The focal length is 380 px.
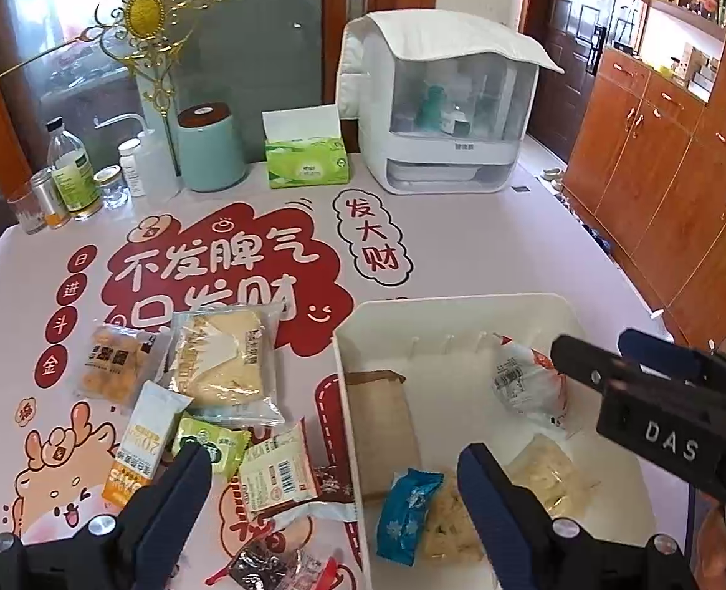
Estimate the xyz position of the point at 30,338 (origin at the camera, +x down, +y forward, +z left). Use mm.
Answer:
(41, 371, 445)

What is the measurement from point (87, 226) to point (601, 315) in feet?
2.724

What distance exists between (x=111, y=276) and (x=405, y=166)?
0.462m

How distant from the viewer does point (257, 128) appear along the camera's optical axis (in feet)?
2.168

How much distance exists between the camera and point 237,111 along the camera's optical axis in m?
0.626

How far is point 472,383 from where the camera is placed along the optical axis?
378 millimetres

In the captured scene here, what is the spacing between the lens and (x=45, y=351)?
362mm

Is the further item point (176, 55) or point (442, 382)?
point (176, 55)

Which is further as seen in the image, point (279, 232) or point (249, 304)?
point (279, 232)

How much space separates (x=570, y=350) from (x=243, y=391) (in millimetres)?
269

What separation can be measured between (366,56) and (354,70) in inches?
1.65

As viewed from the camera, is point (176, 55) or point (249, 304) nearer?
point (249, 304)

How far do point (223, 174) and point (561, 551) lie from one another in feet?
2.104

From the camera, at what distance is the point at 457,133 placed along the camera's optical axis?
536 millimetres

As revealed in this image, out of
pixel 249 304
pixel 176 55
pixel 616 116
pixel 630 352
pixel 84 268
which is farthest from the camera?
pixel 616 116

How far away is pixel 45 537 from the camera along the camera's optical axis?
216 millimetres

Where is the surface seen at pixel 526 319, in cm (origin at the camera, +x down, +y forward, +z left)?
(2.1, 37.8, -17.3)

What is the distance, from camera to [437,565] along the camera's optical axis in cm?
25.5

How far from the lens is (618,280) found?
0.530 metres

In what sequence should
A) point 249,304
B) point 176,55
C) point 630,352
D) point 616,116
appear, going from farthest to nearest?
point 616,116, point 176,55, point 249,304, point 630,352

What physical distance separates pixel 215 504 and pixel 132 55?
0.677 meters

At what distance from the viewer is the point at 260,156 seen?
0.697 meters

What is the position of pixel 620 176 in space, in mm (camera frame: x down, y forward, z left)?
(-675, 1641, -1370)
